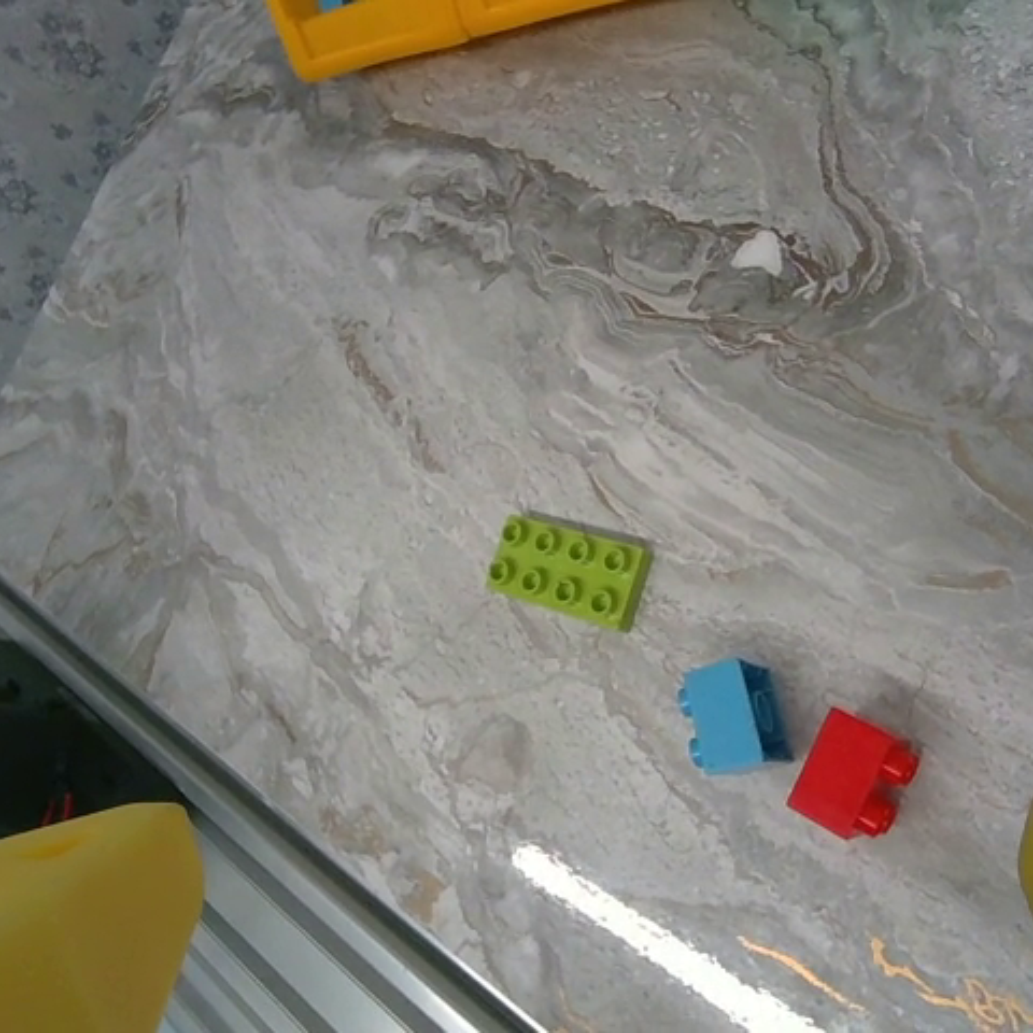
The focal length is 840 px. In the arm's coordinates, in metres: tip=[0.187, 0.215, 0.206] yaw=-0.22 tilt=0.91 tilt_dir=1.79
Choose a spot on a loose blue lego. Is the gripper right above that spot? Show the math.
Loose blue lego: at (734, 715)
Going straight down, the gripper lands at: (913, 823)
Error right in the image ≈ -0.042 m
Error up in the image ≈ 0.033 m
Image right, in the arm's axes = (cos(yaw), sin(yaw)) = (cos(-0.22), sin(-0.22)) = (0.976, -0.218)
Image up, in the arm's axes = (-sin(yaw), cos(yaw)) = (0.218, 0.976)
Move = error right × image right + error up × image up = -0.042 × (0.976, -0.218) + 0.033 × (0.218, 0.976) = (-0.034, 0.041) m
New position = tip + move = (0.187, 0.215) + (-0.034, 0.041) = (0.153, 0.256) m
Distance to move = √((-0.034)² + 0.041²) = 0.053 m
Lined up (within 0.02 m)? 0.053 ≥ 0.02, so no
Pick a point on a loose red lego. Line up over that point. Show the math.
Loose red lego: at (851, 773)
Going straight down, the gripper lands at: (913, 823)
Error right in the image ≈ -0.009 m
Error up in the image ≈ 0.014 m
Image right, in the arm's axes = (cos(yaw), sin(yaw)) = (cos(-0.22), sin(-0.22)) = (0.976, -0.218)
Image up, in the arm's axes = (-sin(yaw), cos(yaw)) = (0.218, 0.976)
Move = error right × image right + error up × image up = -0.009 × (0.976, -0.218) + 0.014 × (0.218, 0.976) = (-0.006, 0.016) m
New position = tip + move = (0.187, 0.215) + (-0.006, 0.016) = (0.181, 0.231) m
Distance to move = √((-0.006)² + 0.016²) = 0.017 m
Lined up to begin with (within 0.02 m)? 0.017 < 0.02, so yes
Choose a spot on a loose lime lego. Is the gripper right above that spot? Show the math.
Loose lime lego: at (569, 573)
Going straight down, the gripper lands at: (913, 823)
Error right in the image ≈ -0.111 m
Error up in the image ≈ 0.092 m
Image right, in the arm's axes = (cos(yaw), sin(yaw)) = (cos(-0.22), sin(-0.22)) = (0.976, -0.218)
Image up, in the arm's axes = (-sin(yaw), cos(yaw)) = (0.218, 0.976)
Move = error right × image right + error up × image up = -0.111 × (0.976, -0.218) + 0.092 × (0.218, 0.976) = (-0.088, 0.114) m
New position = tip + move = (0.187, 0.215) + (-0.088, 0.114) = (0.099, 0.329) m
Distance to move = √((-0.088)² + 0.114²) = 0.144 m
Lined up (within 0.02 m)? 0.144 ≥ 0.02, so no
